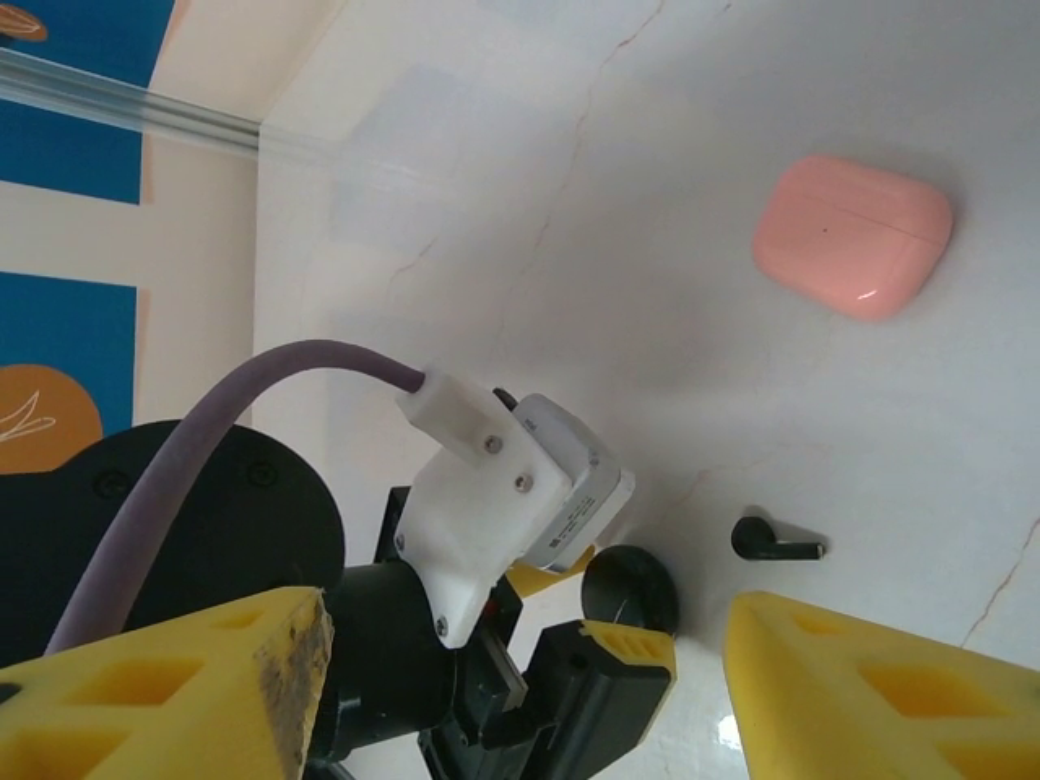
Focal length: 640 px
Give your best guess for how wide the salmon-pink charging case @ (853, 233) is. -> 5.8cm, roughly.
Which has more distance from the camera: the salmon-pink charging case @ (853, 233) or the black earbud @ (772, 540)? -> the black earbud
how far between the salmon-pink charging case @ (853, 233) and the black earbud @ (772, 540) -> 11.1cm
